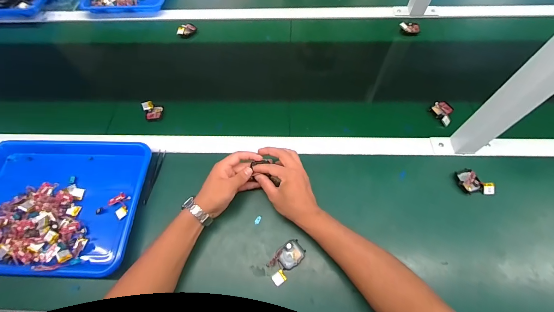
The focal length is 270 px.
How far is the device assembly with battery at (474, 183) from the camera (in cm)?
50.2
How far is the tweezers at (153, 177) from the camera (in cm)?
54.1
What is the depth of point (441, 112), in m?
0.587
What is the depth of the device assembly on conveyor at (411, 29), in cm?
72.6
